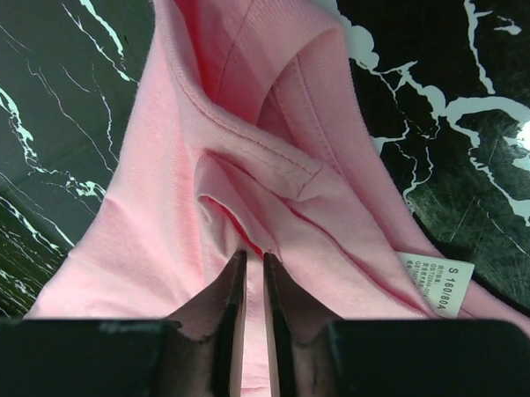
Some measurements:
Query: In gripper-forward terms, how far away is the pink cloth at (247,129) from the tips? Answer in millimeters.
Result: 9 millimeters
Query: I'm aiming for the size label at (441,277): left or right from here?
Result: Right
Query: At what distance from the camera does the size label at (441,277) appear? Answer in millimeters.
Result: 129 millimeters
